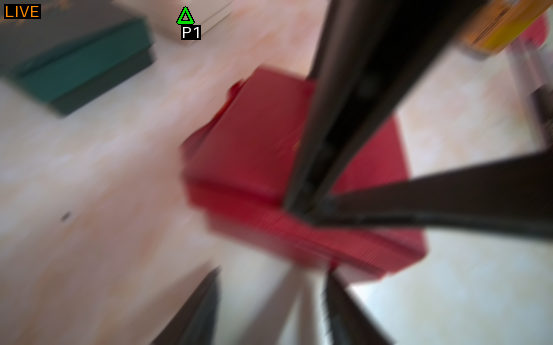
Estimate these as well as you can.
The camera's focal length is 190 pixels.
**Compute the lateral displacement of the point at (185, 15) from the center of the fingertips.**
3.0 inches to the left

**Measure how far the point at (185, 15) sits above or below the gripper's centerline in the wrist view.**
4.9 inches up

